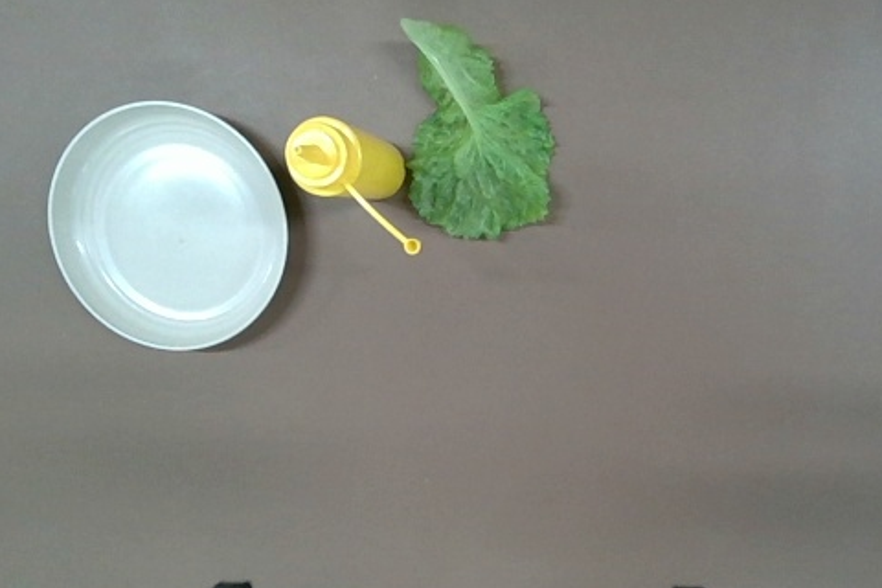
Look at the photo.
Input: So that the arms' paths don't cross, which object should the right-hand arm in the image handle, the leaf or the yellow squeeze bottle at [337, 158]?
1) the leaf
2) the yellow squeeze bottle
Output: 1
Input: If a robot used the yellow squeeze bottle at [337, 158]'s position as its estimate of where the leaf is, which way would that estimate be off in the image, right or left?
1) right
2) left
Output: 2
